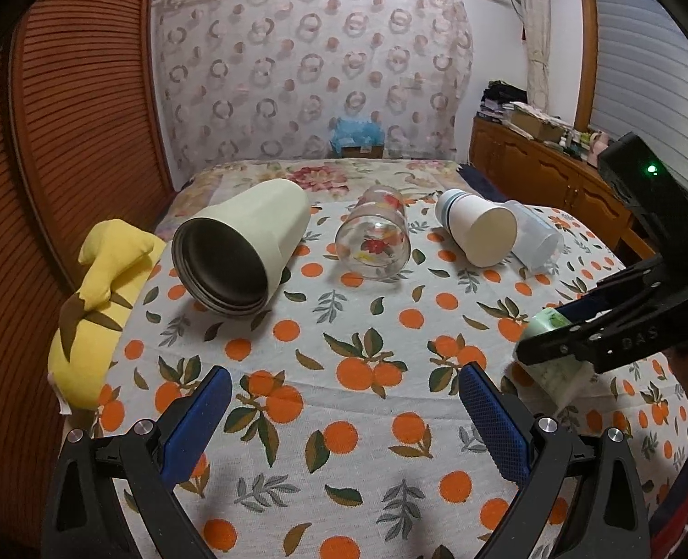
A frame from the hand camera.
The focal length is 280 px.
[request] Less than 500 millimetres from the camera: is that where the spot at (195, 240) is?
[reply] yes
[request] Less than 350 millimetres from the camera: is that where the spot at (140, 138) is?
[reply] no
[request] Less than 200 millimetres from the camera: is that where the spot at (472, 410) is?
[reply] yes
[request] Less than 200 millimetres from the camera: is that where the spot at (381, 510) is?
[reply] yes
